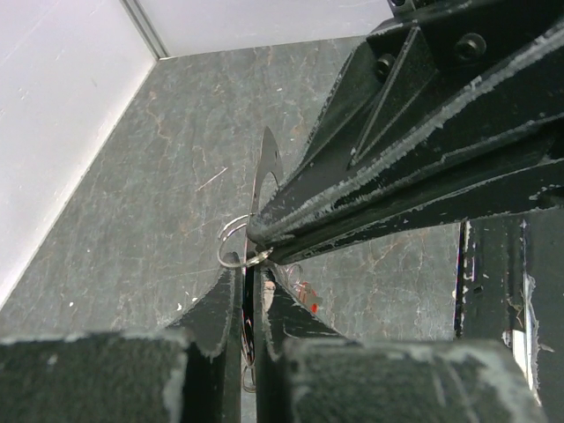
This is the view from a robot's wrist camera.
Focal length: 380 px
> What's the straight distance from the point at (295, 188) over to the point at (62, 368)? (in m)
0.095 m.
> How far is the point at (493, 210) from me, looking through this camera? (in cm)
10.2 cm.
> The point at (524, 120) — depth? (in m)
0.086 m.
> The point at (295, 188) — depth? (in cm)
12.0 cm.
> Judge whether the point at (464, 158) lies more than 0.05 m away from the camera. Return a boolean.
True
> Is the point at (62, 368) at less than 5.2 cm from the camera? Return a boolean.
True
